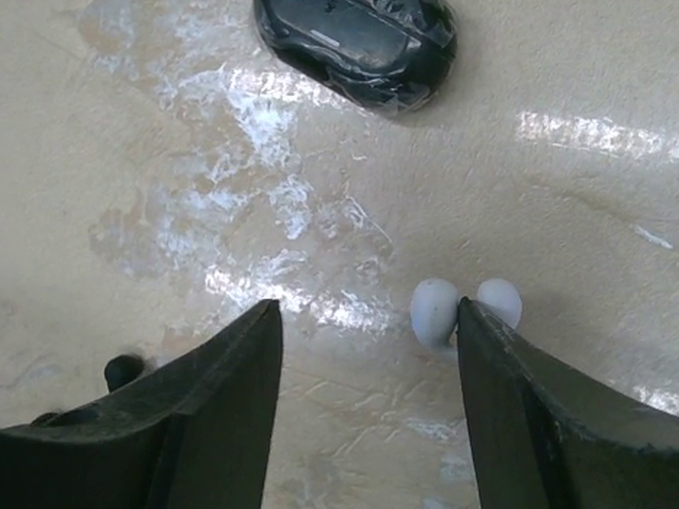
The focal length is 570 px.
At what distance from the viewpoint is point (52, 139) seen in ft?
0.778

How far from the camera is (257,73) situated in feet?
0.656

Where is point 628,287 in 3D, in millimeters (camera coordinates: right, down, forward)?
(85, 10, 161)

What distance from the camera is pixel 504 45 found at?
16.8 centimetres

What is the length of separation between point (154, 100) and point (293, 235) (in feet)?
0.249

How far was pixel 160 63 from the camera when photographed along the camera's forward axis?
0.215 metres

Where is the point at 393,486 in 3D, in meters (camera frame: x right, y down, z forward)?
(0.019, 0.079, 0.195)

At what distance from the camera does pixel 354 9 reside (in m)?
0.160

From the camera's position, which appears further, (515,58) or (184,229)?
(184,229)

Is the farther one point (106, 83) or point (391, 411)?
point (106, 83)

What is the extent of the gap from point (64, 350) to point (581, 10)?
0.759ft

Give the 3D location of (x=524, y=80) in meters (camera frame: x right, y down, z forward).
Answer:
(0.056, -0.052, 0.167)

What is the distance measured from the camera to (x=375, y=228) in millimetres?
189

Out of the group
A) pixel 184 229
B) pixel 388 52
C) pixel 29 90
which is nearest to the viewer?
pixel 388 52

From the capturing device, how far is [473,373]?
120 mm

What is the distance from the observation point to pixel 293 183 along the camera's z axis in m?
0.198

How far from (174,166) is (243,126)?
3.2 cm

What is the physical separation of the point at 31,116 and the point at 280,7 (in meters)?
0.132

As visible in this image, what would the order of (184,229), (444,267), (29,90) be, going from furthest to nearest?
(29,90), (184,229), (444,267)

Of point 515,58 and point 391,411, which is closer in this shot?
point 515,58

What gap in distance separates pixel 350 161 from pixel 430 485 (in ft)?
0.365

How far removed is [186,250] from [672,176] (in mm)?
165

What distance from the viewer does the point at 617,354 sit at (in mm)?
164
